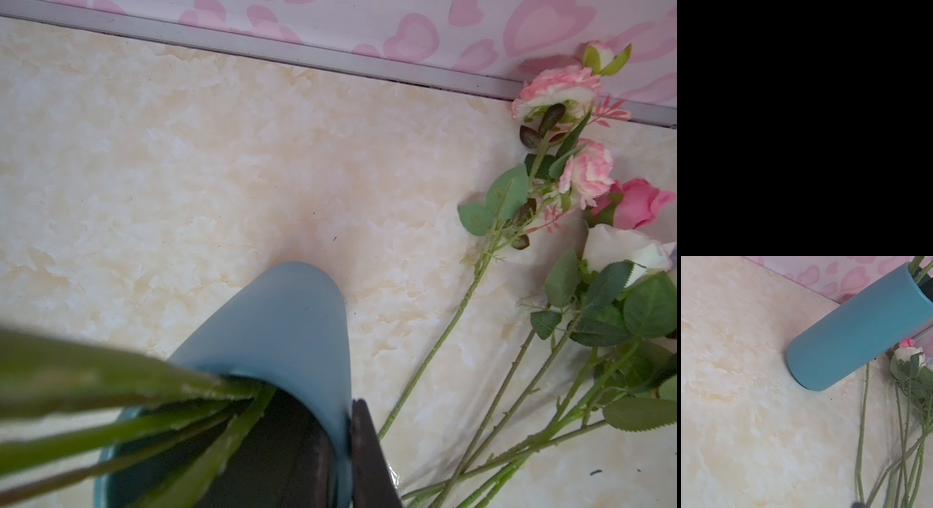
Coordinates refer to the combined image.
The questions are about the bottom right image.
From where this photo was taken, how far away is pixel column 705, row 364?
38.6cm.
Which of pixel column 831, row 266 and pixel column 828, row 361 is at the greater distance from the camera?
Pixel column 831, row 266.
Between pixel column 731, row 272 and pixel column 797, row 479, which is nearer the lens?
Pixel column 797, row 479.
